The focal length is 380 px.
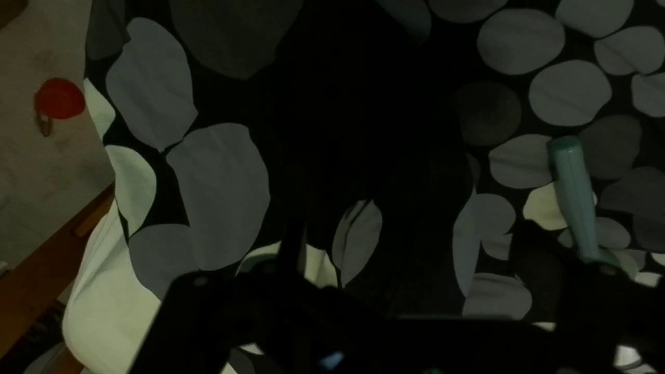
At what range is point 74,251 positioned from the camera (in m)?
0.651

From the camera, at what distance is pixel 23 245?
4.915ft

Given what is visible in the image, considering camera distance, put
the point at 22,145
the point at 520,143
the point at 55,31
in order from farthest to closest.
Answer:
the point at 22,145 → the point at 55,31 → the point at 520,143

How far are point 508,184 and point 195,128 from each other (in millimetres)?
255

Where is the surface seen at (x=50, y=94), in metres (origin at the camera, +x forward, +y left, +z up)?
(1.124, 0.836, 0.276)

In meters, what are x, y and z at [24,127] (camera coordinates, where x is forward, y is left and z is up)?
(1.214, 0.984, 0.192)

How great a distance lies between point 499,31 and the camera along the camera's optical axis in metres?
0.253

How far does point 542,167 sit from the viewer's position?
0.277 meters

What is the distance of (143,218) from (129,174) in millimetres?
45

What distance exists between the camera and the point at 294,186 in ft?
0.977

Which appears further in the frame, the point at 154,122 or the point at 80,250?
the point at 80,250

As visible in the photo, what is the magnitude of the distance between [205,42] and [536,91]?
0.247 metres

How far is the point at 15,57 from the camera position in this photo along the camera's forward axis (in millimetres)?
1091

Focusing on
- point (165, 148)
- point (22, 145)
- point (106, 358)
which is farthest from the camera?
point (22, 145)

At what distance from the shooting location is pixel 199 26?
0.298m

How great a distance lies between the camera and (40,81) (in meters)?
1.120

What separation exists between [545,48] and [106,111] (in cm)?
38.5

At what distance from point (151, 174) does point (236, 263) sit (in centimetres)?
12.4

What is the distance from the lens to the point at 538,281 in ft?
0.453

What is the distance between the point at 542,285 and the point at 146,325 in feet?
1.615

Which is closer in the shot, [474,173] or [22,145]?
[474,173]

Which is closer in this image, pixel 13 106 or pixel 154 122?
pixel 154 122

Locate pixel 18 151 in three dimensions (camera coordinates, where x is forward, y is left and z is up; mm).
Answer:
(1266, 1047, 121)
